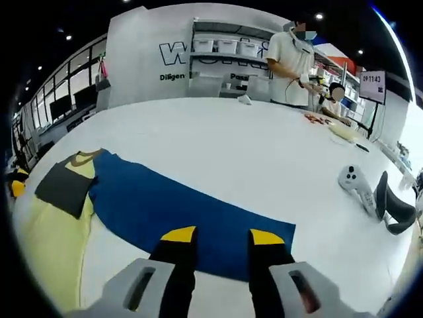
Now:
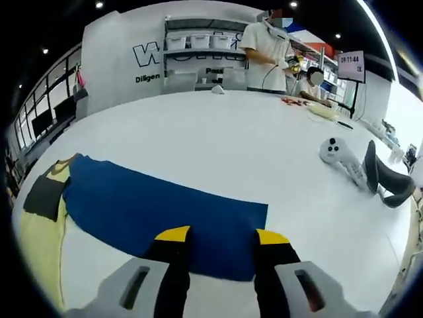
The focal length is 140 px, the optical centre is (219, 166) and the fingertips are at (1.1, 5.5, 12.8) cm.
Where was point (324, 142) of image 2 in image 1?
[344, 169]
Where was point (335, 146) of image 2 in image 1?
[353, 175]
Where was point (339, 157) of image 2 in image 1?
[355, 185]
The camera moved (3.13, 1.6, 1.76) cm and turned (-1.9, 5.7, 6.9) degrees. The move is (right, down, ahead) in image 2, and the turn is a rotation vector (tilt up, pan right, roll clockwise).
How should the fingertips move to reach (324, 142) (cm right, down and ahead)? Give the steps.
In image 1: (344, 169)
Lens distortion: too large to triangulate
Depth by eye ≈ 23.3 cm
Right of the camera ≈ 22.4 cm
Down from the camera ≈ -5.0 cm
From the fingertips = (right, down, depth) - fingertips = (22.4, -5.0, 23.3) - (1.1, 5.5, 12.8) = (21.3, -10.5, 10.5) cm
Between the fingers? no
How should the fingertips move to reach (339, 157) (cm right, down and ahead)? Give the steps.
In image 1: (355, 185)
Lens distortion: too large to triangulate
Depth by eye ≈ 19.8 cm
Right of the camera ≈ 23.4 cm
Down from the camera ≈ -1.7 cm
From the fingertips = (right, down, depth) - fingertips = (23.4, -1.7, 19.8) - (1.1, 5.5, 12.8) = (22.3, -7.2, 7.0) cm
Between the fingers? no
